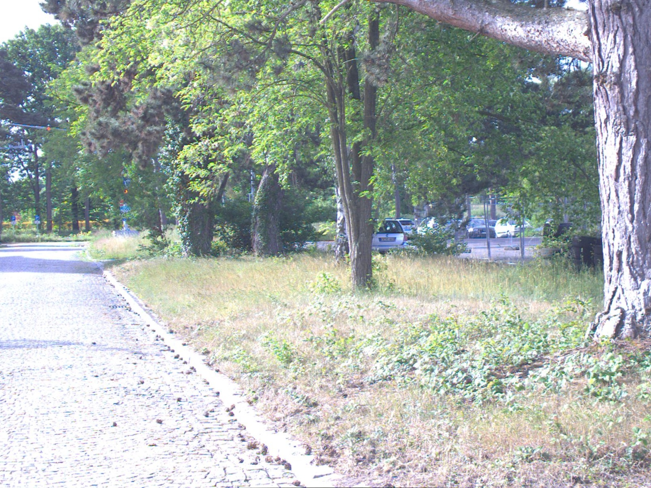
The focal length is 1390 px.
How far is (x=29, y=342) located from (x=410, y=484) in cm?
1161

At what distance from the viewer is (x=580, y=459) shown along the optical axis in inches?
287

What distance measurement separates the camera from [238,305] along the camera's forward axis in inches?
749

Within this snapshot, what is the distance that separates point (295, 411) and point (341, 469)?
92.4 inches

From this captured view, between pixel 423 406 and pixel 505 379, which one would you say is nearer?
pixel 423 406

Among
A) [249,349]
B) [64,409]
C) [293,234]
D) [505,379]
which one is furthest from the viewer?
[293,234]

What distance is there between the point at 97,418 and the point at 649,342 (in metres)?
4.34

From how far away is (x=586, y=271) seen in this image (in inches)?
933

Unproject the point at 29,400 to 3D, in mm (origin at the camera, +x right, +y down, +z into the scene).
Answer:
(-2598, 1366, 12283)

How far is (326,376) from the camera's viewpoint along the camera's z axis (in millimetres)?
11620

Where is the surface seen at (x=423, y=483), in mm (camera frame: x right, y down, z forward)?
(511, 1235, 7242)

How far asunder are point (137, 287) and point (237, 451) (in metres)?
22.8

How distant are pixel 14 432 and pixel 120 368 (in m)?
4.54

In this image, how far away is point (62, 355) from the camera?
1641cm

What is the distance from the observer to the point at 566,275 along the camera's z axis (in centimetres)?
2417

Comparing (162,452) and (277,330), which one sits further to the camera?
(277,330)

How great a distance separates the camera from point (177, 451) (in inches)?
370

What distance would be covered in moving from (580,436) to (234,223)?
40214 millimetres

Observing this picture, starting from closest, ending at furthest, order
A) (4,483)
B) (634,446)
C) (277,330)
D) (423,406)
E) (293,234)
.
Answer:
(634,446)
(4,483)
(423,406)
(277,330)
(293,234)

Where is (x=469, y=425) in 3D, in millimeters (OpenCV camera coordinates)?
(857, 1079, 8311)

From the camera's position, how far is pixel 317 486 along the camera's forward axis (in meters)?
7.86

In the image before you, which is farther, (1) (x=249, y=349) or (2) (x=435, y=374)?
(1) (x=249, y=349)

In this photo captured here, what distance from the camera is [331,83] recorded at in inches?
872
